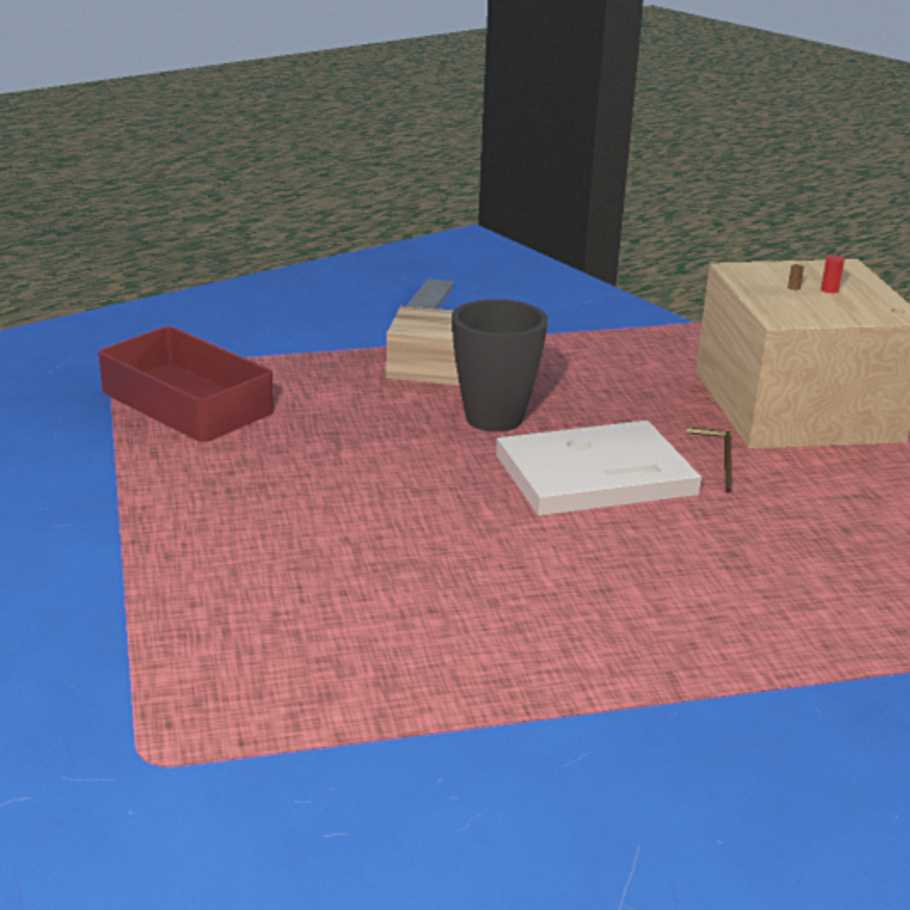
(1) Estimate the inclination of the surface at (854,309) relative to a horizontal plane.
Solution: ~0°
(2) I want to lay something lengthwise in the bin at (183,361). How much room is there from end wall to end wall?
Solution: ~92 mm
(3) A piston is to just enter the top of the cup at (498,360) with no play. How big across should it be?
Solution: ~46 mm
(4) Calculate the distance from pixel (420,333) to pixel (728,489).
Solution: ~210 mm
